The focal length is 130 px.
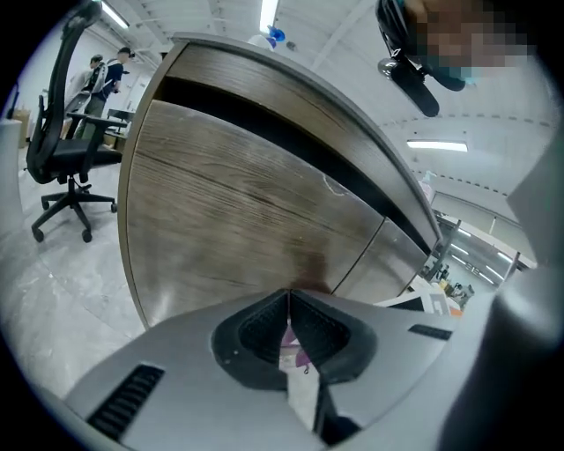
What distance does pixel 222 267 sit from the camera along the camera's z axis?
0.167 metres

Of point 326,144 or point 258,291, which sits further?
point 258,291

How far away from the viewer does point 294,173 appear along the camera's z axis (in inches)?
5.60

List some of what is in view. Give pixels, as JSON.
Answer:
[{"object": "office chair", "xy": [70, 136]}]

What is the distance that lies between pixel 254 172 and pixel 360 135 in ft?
0.459

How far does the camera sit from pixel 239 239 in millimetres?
157

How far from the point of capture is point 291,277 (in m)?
0.201

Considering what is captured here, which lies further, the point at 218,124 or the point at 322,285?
the point at 322,285

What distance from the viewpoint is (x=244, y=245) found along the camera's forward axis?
162 millimetres

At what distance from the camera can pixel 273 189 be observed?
0.473ft

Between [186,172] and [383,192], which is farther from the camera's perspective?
[383,192]

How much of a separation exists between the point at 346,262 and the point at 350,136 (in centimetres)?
19.6

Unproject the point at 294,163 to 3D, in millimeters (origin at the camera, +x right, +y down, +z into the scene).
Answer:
(11, -67, 138)

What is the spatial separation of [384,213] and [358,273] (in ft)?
0.422

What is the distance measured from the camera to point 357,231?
0.644ft

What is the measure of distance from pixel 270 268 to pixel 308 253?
2.32 inches

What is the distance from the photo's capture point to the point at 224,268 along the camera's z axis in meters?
0.168

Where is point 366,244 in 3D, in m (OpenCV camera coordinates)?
(0.144, 0.035, 0.214)
